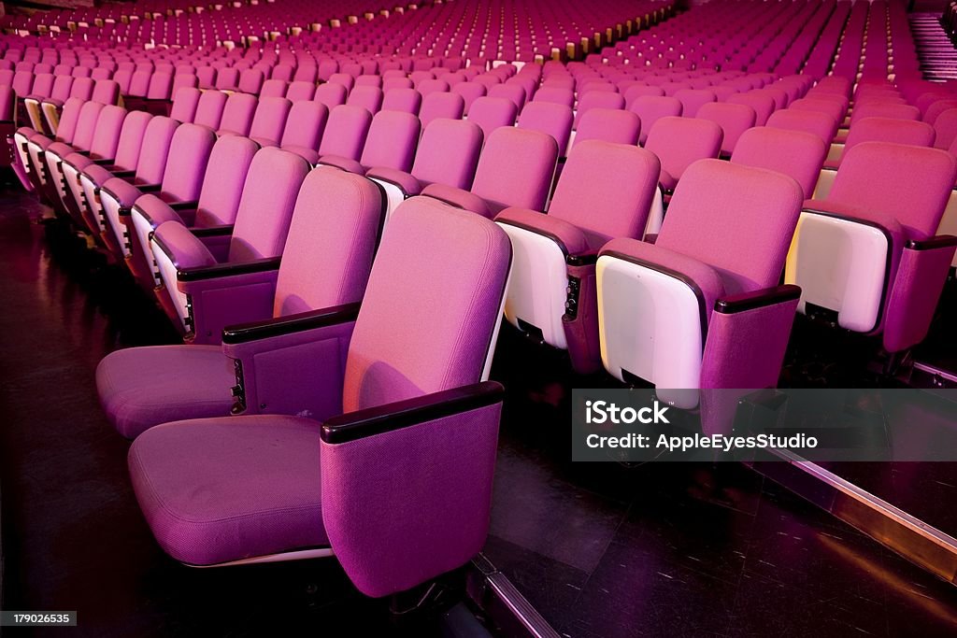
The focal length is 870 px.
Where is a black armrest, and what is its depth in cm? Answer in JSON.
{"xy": [409, 411], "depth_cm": 167.6}
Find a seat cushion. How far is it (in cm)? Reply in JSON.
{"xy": [230, 487], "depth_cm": 180.6}
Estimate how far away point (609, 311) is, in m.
2.52
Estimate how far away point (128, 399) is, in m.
2.21
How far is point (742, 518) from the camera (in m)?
2.36
